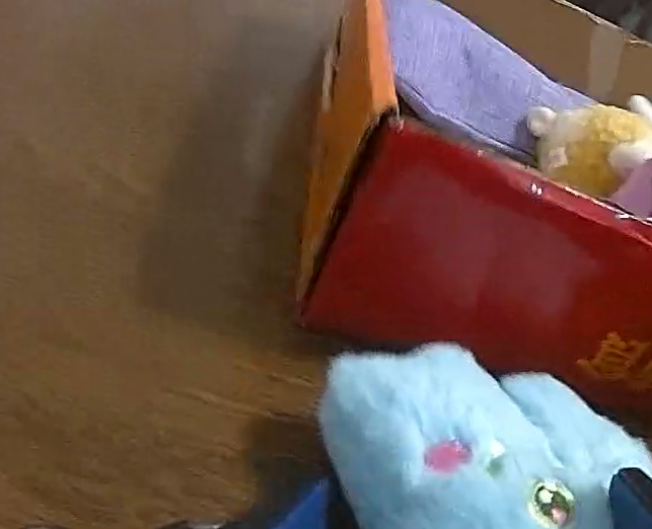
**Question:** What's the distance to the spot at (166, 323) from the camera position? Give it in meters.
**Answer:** 0.201 meters

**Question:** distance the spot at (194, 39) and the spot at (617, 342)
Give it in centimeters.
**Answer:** 23.0 centimeters

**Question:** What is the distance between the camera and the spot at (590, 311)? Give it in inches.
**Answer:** 8.2 inches

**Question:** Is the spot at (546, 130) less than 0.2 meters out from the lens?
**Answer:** Nope

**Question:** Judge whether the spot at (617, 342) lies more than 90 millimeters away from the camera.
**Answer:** Yep

